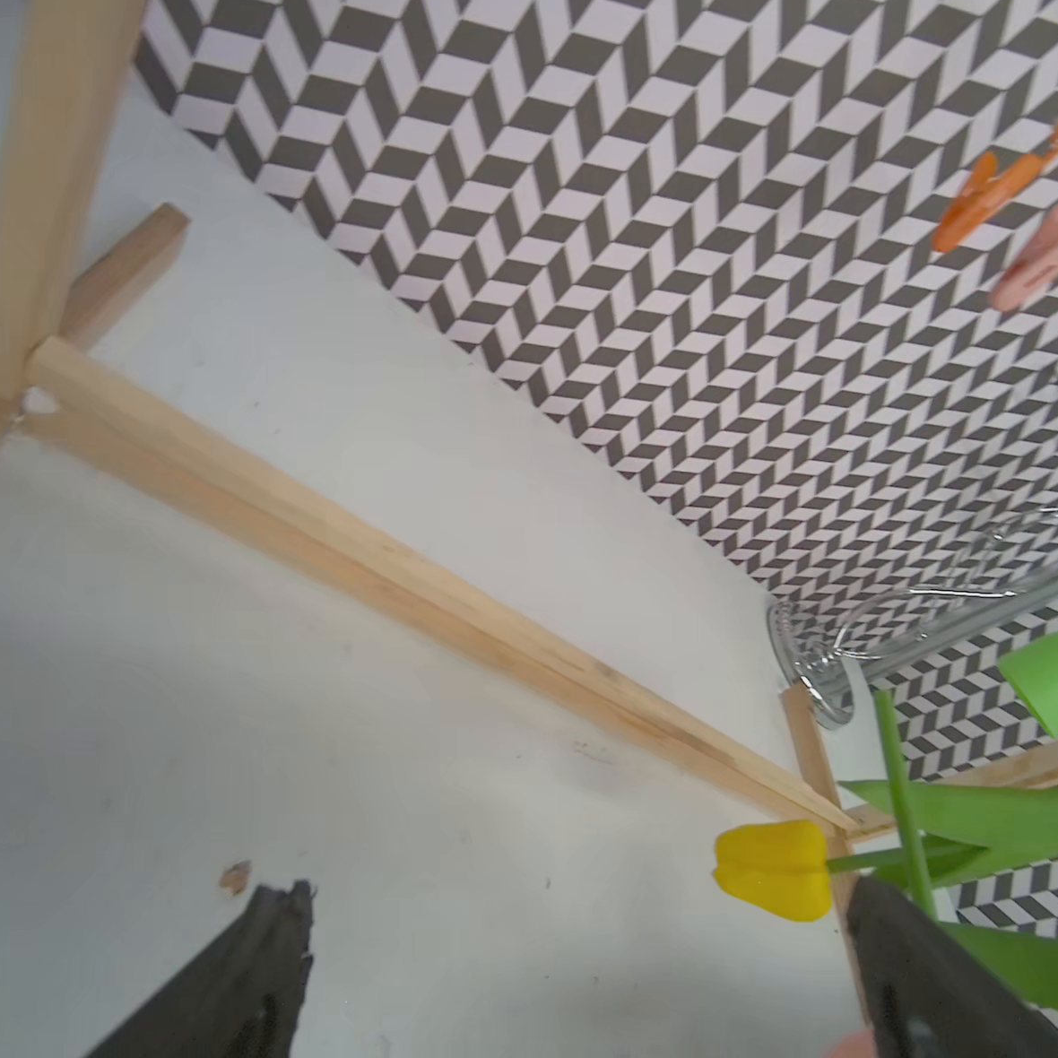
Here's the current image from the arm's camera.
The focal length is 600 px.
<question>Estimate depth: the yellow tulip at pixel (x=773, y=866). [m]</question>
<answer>Depth: 0.236m.</answer>
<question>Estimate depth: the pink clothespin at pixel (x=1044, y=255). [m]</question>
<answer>Depth: 0.460m.</answer>
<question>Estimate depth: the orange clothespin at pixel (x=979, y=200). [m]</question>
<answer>Depth: 0.431m.</answer>
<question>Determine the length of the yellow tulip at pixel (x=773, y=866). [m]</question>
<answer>Roughly 0.043m at its longest.</answer>
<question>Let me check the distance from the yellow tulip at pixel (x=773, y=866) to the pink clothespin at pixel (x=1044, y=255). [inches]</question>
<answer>Estimated: 19.4in.</answer>
